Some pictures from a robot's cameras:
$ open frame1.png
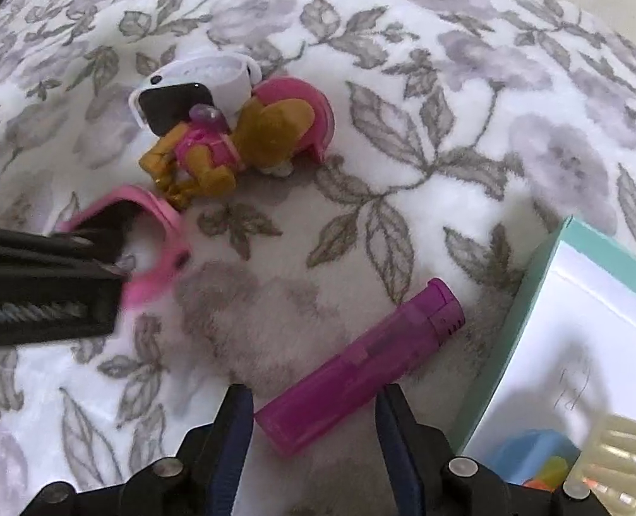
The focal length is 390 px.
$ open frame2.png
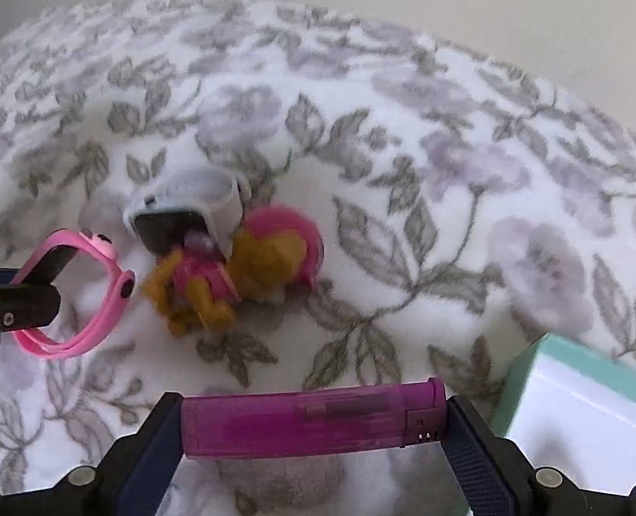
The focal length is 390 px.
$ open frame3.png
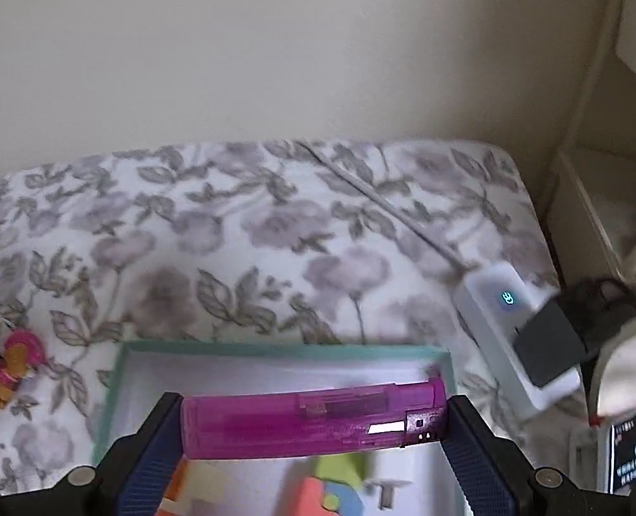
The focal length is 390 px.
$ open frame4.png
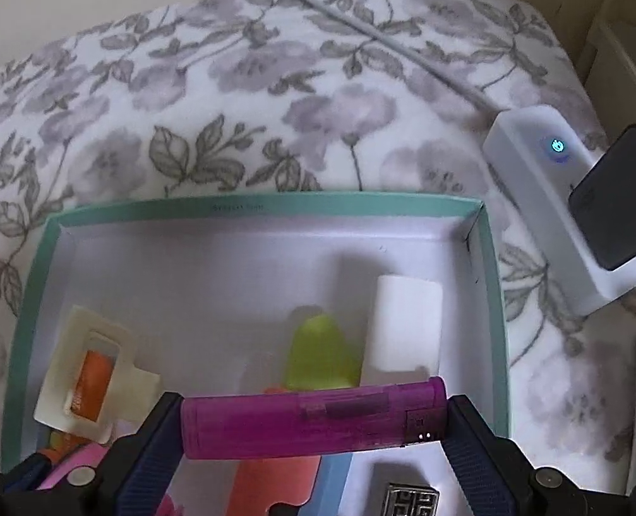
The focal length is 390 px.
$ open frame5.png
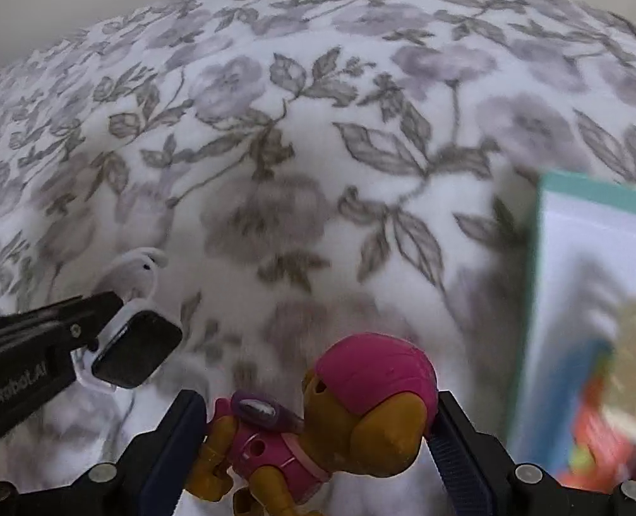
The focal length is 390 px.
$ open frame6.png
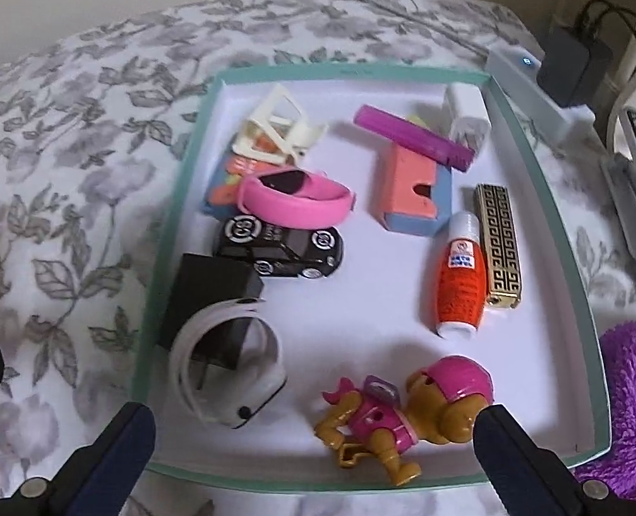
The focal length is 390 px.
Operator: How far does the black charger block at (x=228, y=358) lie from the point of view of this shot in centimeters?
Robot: About 17.7 cm.
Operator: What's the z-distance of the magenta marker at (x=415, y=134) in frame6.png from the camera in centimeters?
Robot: About 22.9 cm.
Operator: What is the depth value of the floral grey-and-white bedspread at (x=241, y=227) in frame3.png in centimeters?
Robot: About 34.3 cm.
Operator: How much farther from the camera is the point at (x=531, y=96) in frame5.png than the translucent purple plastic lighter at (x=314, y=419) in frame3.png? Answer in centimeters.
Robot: 10.1 cm.
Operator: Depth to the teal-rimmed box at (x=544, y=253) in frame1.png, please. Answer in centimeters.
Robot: About 12.1 cm.
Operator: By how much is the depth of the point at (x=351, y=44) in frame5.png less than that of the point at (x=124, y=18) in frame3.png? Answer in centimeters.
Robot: 7.2 cm.
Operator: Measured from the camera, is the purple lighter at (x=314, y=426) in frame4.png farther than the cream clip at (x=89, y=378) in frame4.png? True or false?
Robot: False.
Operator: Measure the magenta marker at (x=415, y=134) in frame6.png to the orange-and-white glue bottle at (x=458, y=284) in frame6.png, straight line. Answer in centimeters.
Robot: About 10.1 cm.
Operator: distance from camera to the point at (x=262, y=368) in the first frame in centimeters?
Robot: About 13.2 cm.
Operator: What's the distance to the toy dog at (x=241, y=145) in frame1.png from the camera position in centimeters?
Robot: About 14.2 cm.
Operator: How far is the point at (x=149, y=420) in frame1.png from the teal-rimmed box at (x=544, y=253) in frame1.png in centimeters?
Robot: About 15.6 cm.
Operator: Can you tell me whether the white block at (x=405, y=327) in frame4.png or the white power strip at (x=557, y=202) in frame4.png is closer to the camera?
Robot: The white block.
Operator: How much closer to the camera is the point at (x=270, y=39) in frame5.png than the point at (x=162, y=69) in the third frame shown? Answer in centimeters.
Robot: 9.5 cm.
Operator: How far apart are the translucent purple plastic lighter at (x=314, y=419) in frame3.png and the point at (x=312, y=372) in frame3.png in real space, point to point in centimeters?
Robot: About 15.7 cm.
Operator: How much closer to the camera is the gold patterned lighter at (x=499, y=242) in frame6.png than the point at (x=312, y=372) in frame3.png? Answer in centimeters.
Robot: 5.3 cm.
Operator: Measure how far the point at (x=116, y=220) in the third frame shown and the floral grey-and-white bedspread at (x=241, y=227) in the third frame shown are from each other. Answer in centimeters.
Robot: About 13.9 cm.
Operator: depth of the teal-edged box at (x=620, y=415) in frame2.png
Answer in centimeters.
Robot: About 13.0 cm.
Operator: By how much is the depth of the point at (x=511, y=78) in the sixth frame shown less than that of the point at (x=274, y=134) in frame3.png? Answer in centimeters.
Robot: 13.7 cm.
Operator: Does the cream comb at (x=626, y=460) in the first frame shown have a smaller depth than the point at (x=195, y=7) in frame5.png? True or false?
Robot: True.
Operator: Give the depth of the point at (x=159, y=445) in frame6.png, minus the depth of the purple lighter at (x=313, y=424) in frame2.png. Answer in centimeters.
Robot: 6.9 cm.
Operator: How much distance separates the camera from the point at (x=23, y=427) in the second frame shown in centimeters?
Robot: About 13.6 cm.
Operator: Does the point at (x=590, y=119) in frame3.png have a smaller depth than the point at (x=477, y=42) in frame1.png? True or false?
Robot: False.
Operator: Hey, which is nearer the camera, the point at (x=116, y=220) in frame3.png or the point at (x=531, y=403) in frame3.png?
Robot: The point at (x=531, y=403) in frame3.png.
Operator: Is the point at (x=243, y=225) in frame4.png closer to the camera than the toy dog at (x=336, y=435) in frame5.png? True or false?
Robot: False.
